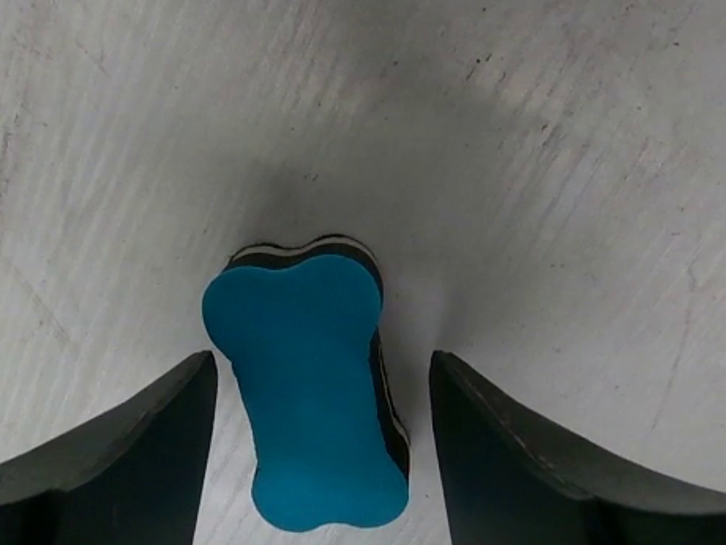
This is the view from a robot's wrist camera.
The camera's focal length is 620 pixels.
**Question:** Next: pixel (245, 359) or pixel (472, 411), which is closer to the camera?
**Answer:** Pixel (472, 411)

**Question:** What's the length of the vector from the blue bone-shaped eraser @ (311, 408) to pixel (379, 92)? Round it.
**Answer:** 7cm

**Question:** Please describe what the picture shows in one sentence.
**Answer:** A blue, bone-shaped object with dark and light layers beneath its top lies on a scuffed, pale grey surface between two dark gripper fingers.

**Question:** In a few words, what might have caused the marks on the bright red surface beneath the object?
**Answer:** The surface is pale grey, not red.

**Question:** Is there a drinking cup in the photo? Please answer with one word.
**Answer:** No

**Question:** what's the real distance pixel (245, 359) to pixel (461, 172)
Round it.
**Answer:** 7cm

